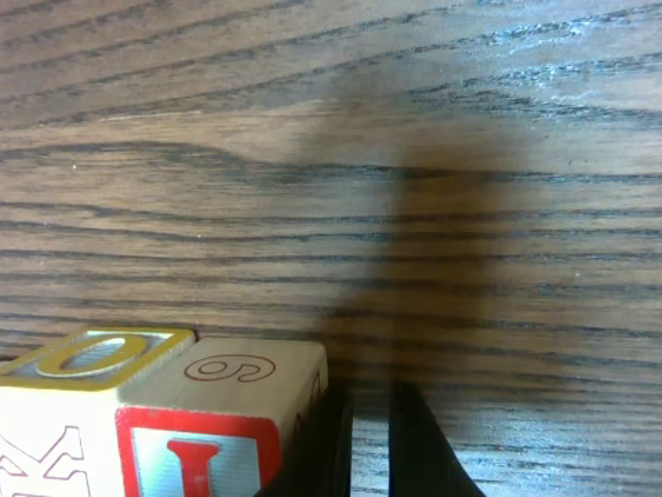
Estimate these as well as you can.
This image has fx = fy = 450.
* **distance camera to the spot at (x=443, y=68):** 8.2 cm.
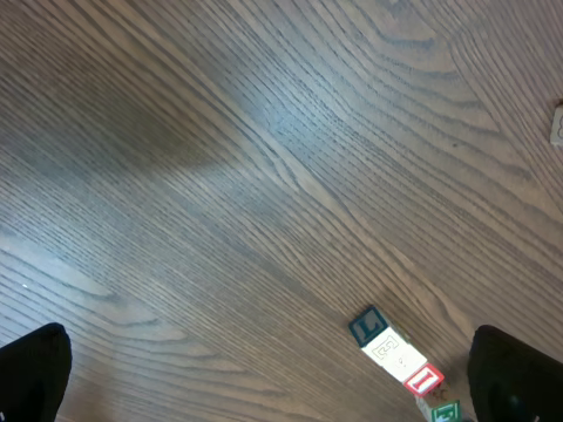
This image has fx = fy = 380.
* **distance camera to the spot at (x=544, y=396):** 7.1 cm.
